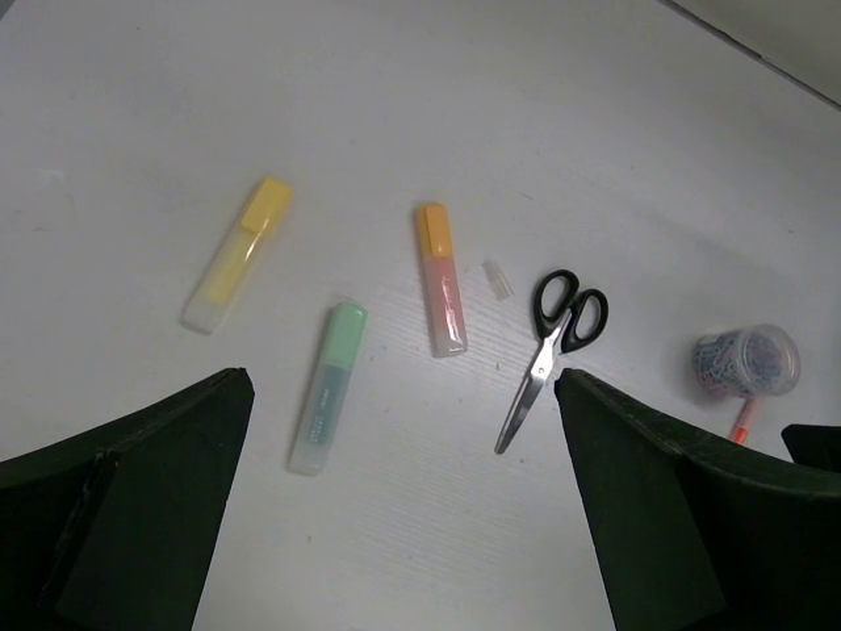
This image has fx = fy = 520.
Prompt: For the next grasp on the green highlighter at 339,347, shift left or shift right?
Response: left

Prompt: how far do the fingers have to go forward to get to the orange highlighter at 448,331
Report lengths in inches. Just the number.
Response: 6.1

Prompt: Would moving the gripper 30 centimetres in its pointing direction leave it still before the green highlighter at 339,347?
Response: no

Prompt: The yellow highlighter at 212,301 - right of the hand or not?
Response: no

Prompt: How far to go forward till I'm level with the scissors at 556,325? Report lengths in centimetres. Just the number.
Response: 17.6

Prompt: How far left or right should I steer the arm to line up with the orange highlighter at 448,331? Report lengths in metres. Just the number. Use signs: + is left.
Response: -0.024

